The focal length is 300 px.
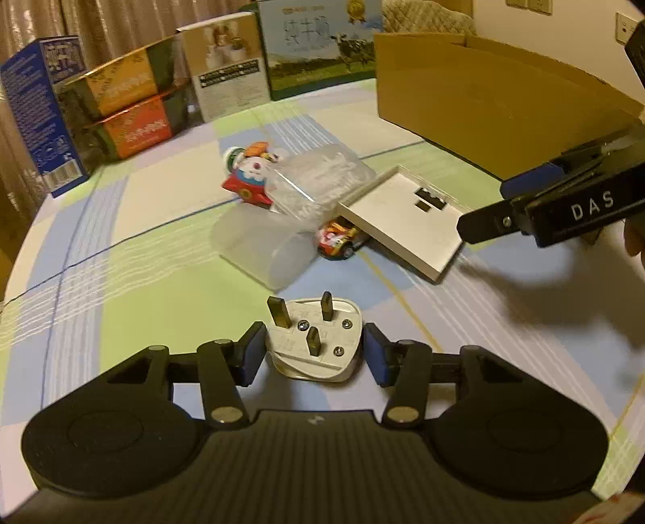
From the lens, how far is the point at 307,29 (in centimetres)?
42.5

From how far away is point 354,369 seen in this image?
146mm

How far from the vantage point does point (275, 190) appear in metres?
0.22

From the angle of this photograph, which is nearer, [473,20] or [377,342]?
[377,342]

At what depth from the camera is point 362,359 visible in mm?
153

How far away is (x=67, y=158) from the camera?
1.139ft

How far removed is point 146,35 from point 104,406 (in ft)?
4.89

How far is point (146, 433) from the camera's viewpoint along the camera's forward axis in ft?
0.16

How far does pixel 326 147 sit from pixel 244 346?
0.670 feet

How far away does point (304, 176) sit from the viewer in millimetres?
222

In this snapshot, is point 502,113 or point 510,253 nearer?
point 510,253

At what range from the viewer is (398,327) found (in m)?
0.17

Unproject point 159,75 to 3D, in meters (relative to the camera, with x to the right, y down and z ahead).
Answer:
(-0.241, -0.276, 0.358)

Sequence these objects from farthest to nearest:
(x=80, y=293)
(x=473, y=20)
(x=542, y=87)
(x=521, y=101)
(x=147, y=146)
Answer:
1. (x=473, y=20)
2. (x=147, y=146)
3. (x=80, y=293)
4. (x=521, y=101)
5. (x=542, y=87)

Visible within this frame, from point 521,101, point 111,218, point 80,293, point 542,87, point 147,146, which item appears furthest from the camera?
point 147,146

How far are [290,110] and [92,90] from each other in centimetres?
32.1

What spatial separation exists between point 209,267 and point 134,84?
34.6 cm

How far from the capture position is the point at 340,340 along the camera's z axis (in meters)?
0.14

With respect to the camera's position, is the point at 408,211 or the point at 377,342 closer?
the point at 377,342

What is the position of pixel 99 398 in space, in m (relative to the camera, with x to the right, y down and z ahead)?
(-0.054, 0.036, 0.054)

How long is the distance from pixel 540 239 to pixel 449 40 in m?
0.43

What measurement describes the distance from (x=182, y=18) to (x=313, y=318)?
4.701ft

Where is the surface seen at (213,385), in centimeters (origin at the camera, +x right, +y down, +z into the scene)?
(-2.8, 3.5, 7.3)
